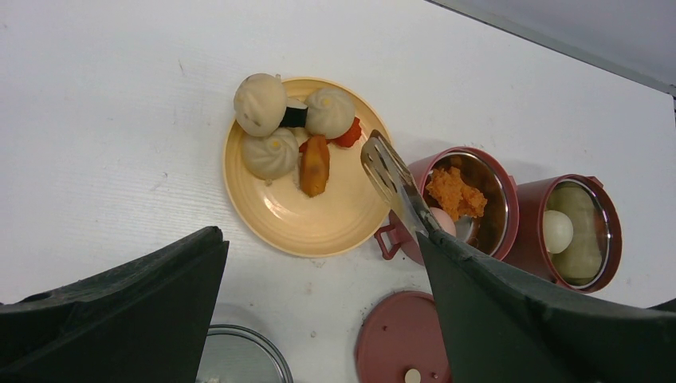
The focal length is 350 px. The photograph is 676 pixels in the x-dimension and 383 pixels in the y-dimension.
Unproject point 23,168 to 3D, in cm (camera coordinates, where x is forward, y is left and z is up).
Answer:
(30.5, 28.0, 2.4)

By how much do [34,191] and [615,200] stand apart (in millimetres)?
813

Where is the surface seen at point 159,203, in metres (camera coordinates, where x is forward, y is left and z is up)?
(0.341, 0.175, -0.008)

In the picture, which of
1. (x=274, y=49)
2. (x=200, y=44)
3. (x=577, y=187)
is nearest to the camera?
(x=200, y=44)

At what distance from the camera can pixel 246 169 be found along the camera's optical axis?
363mm

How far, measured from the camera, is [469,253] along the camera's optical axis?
0.355 ft

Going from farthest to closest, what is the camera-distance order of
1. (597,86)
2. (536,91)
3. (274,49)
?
(597,86), (536,91), (274,49)

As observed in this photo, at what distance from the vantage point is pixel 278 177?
369 millimetres

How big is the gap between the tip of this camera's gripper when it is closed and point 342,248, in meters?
0.235

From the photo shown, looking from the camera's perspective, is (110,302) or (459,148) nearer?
(110,302)

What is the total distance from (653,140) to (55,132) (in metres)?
0.940

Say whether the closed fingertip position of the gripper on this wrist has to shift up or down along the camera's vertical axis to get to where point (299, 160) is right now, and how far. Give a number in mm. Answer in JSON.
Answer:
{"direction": "up", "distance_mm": 57}

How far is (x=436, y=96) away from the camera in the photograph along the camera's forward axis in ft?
1.580

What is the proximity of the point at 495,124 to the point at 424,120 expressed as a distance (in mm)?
128

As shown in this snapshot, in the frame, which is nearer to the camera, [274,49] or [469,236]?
[274,49]

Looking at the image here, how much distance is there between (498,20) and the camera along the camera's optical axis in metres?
0.547

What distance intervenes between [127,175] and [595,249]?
570 mm

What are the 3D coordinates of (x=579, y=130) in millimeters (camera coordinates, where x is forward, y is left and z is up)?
(584, -418, 112)

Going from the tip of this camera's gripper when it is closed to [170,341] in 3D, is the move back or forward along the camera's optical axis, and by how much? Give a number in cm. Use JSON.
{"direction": "back", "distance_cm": 4.8}

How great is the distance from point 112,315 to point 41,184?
320mm

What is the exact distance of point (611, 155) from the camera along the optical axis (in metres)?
0.607

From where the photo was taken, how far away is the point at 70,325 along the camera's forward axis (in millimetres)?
64

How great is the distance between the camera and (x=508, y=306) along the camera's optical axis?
7.8cm

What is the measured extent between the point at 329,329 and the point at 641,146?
0.681 metres

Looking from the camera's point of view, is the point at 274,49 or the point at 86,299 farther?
the point at 274,49

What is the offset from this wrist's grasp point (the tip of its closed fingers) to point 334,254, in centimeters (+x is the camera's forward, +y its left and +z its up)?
(22.0, -0.3, -4.5)

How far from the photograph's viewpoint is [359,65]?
444mm
